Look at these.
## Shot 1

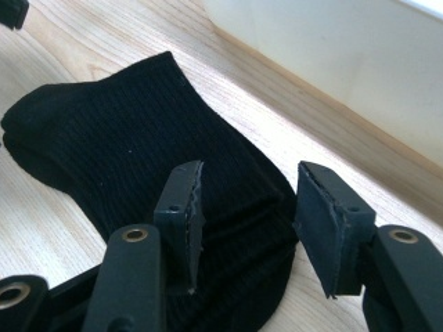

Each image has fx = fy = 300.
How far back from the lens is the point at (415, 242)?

6.0 centimeters

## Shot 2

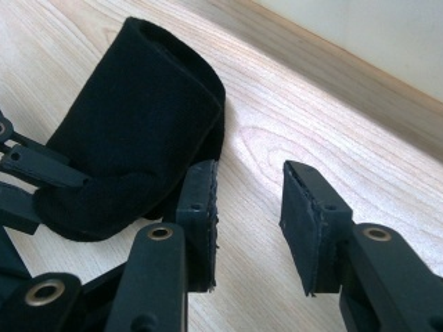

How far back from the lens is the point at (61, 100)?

19.5 centimeters

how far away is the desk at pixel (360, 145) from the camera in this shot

13.6 centimeters

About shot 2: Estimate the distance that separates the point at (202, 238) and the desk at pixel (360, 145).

9.9 centimeters

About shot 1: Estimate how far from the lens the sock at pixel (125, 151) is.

14.5 centimeters

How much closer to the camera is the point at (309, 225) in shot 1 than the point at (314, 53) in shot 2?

7.6 centimeters

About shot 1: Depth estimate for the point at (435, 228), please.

13.0 centimeters

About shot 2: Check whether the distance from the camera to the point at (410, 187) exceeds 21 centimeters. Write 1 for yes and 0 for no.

0

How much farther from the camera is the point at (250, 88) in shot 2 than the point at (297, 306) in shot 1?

3.1 centimeters

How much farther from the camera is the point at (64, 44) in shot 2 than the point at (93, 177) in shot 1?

6.7 centimeters

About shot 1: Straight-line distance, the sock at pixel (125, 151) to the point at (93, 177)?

2.1 centimeters

